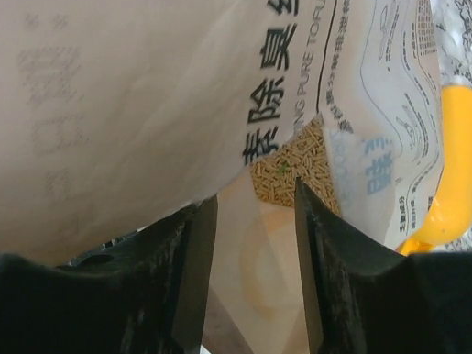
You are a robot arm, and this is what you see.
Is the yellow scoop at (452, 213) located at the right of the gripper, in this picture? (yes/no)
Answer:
yes
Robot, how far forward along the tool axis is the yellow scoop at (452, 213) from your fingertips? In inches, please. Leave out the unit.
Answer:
1.5
